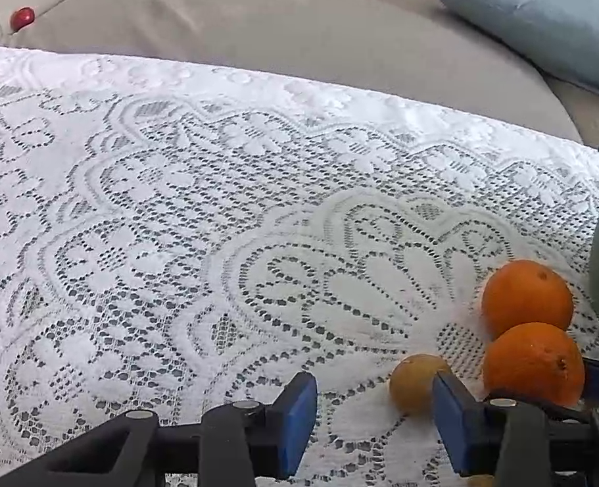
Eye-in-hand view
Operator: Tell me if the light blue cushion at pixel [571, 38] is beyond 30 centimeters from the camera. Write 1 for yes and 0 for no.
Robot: 1
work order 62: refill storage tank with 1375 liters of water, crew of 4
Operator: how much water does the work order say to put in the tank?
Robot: it says to put in 1375 liters of water.
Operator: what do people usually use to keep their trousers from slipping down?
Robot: a belt
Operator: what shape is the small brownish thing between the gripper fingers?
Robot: it's roughly round, like a ball.
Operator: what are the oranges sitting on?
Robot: the oranges are on the white lace cloth.
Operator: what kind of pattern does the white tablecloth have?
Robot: lacy floral pattern
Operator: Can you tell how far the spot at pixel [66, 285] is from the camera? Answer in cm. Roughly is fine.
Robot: 22 centimeters
